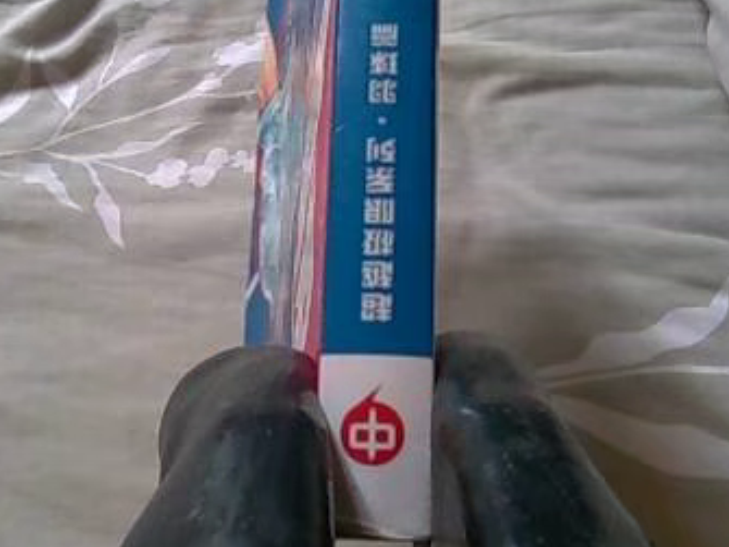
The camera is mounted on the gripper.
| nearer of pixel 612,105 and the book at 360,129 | The book at 360,129 |
